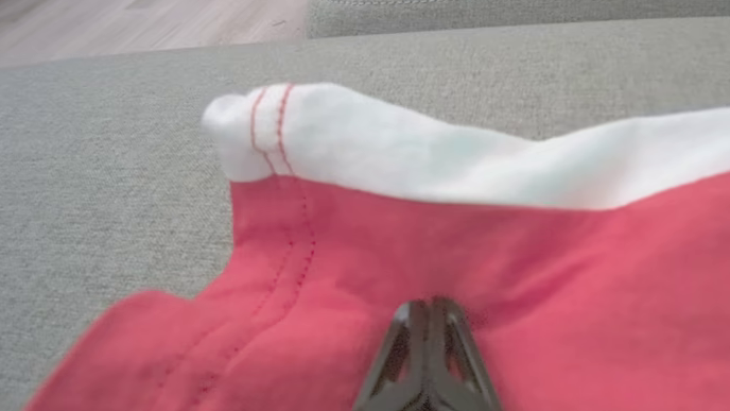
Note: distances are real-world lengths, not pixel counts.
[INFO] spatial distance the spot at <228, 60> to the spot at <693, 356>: 25.3 cm
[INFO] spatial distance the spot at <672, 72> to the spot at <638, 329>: 14.0 cm
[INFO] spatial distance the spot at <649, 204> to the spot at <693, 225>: 0.8 cm
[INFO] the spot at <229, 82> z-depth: 25.1 cm
